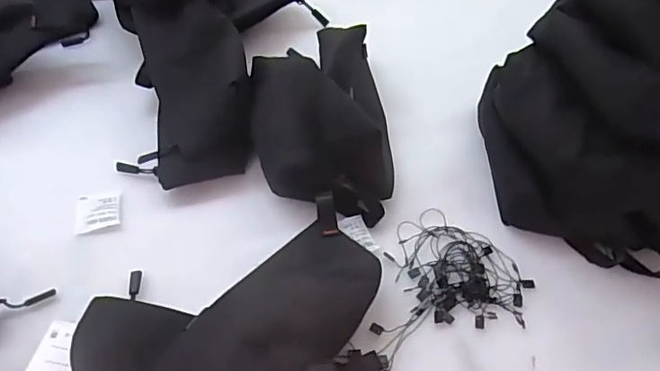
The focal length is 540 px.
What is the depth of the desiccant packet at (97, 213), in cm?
49.8
